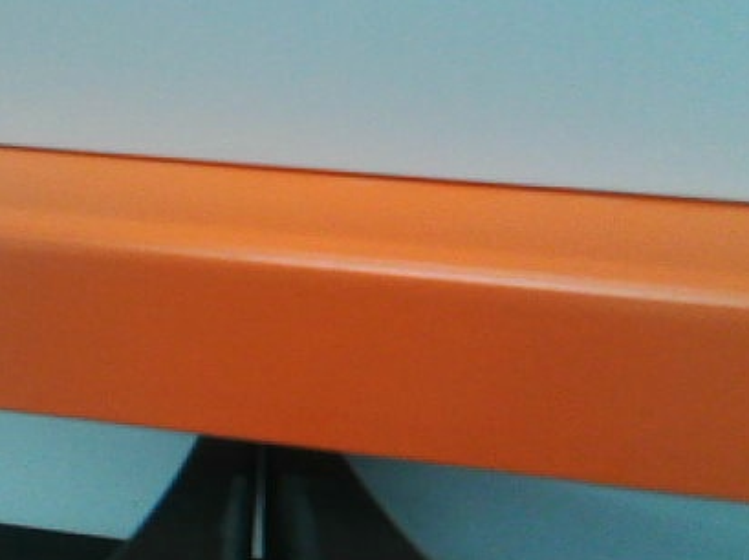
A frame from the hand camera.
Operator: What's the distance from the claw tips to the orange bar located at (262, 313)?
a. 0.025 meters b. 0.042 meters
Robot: b
